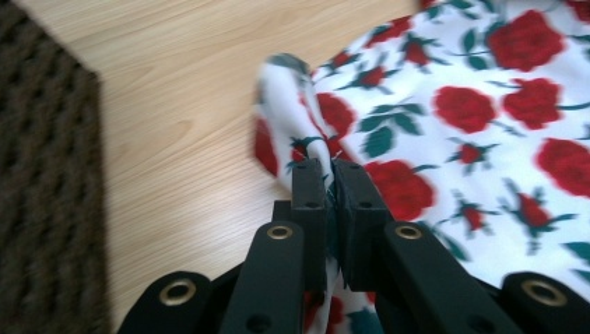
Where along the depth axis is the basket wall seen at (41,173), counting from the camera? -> 13.2 cm.
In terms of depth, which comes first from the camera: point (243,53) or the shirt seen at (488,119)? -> The shirt seen at (488,119).
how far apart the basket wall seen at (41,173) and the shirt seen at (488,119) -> 21.4 cm.
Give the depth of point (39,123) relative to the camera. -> 14.4 cm.
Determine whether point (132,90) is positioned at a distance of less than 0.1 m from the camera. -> No.
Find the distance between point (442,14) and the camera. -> 17.0 cm.
